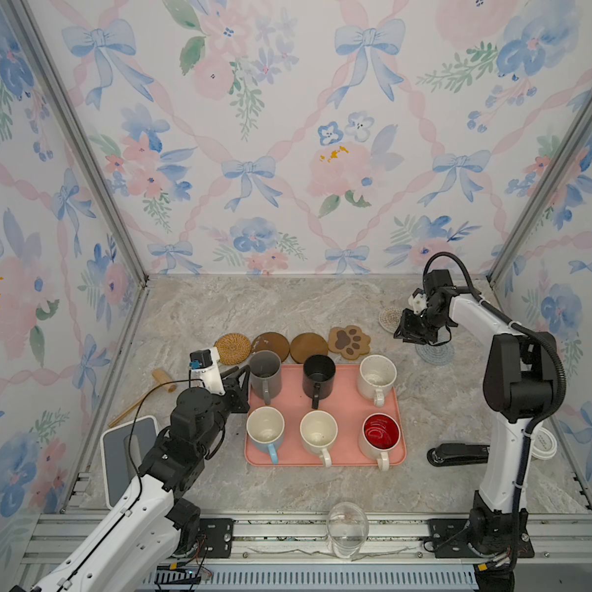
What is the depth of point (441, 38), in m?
0.77
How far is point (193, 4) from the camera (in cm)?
72.0
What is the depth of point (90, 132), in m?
0.89
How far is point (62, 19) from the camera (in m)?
0.73
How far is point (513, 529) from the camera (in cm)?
65.7
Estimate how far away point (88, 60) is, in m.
0.79
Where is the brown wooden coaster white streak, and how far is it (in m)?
(273, 342), 1.058 m
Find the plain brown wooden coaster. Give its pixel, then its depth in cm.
(303, 346), 105.0 cm
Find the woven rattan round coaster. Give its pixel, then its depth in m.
(232, 349), 1.042 m
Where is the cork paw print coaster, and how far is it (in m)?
(350, 342), 1.061 m
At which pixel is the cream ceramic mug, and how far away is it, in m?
(318, 429), 0.884 m
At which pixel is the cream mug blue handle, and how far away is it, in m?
(266, 425), 0.874 m
